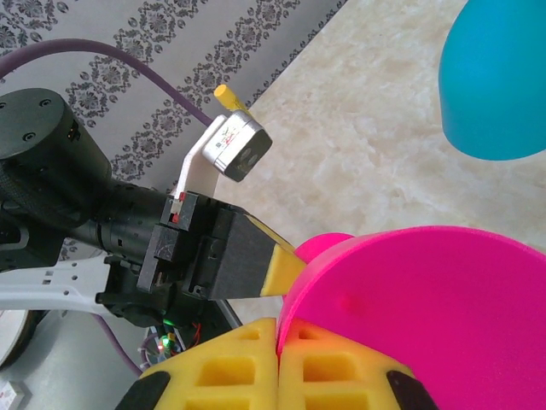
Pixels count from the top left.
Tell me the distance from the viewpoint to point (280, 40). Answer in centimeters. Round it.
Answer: 71cm, roughly.
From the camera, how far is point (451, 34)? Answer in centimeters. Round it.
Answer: I'd say 20cm.
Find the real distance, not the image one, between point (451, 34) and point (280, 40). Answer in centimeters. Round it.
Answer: Estimated: 57cm.
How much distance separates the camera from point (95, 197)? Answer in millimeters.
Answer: Somewhere near 225mm.
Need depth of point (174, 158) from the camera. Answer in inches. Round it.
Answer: Point (174, 158) sits about 28in away.
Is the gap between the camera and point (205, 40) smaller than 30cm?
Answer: No
